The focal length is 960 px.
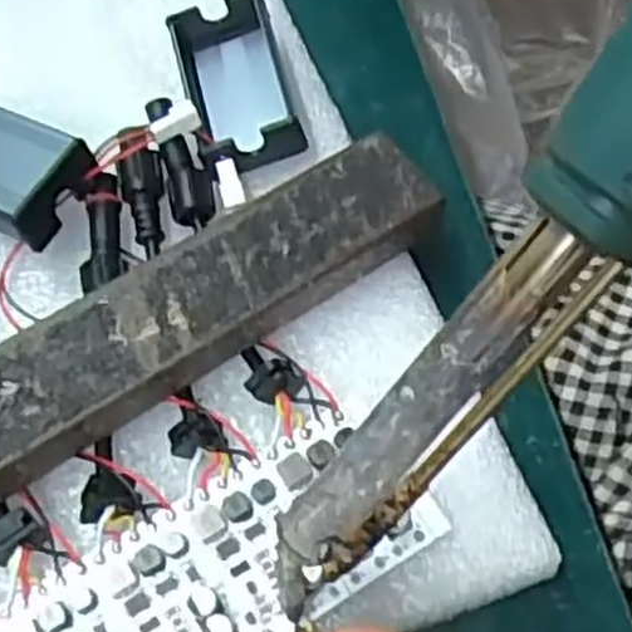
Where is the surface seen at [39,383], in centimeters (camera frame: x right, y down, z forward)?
(-6.4, 1.6, 22.3)

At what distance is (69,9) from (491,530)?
0.21 m

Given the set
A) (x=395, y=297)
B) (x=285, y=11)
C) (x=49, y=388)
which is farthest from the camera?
(x=285, y=11)

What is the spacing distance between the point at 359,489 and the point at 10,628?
9.1 cm

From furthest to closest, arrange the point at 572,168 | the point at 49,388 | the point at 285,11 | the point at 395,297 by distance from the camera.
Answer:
the point at 285,11
the point at 395,297
the point at 49,388
the point at 572,168

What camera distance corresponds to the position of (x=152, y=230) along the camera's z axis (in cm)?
25.9

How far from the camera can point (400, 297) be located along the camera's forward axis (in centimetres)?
25.7

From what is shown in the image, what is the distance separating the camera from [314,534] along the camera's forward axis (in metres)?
0.19

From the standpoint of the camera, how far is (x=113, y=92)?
31.3 centimetres

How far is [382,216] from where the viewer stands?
0.25 metres

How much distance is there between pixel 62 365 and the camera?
22.6 centimetres

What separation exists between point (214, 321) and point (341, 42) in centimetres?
12.6

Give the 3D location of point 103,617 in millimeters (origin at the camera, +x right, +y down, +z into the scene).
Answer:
(-48, 68, 216)

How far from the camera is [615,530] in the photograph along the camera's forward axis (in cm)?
36.5

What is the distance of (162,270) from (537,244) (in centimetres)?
10.5

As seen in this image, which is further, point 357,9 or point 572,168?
point 357,9

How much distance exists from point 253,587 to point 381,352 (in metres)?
0.07

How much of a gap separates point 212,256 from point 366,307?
0.04 meters

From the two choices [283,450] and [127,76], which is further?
[127,76]

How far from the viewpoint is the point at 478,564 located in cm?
22.5

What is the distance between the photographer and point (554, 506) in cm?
24.8

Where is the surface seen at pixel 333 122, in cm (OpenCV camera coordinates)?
(0.5, -5.7, 28.4)

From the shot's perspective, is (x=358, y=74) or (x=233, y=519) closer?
(x=233, y=519)
